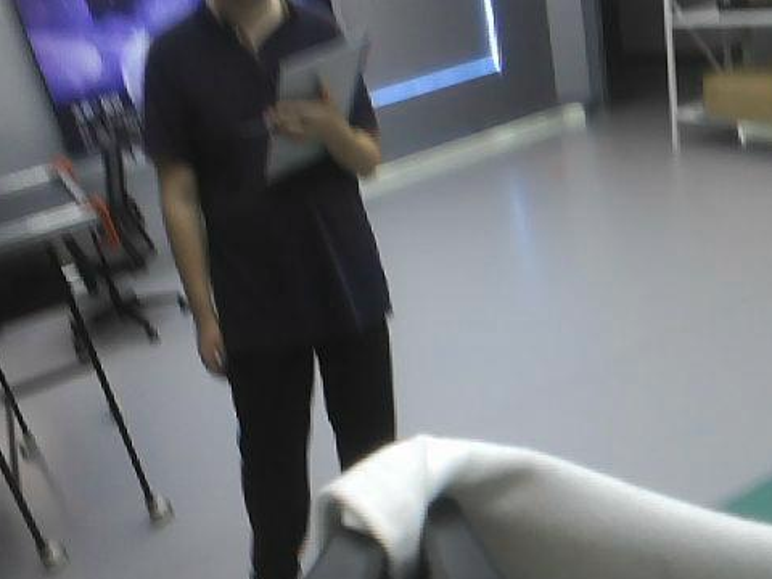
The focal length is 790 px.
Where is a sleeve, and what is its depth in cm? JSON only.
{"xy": [166, 111], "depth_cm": 147.5}
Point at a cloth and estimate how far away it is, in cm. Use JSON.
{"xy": [298, 275], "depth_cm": 163.9}
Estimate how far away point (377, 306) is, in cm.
177.4
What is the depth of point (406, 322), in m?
3.666
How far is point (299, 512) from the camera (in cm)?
195.9
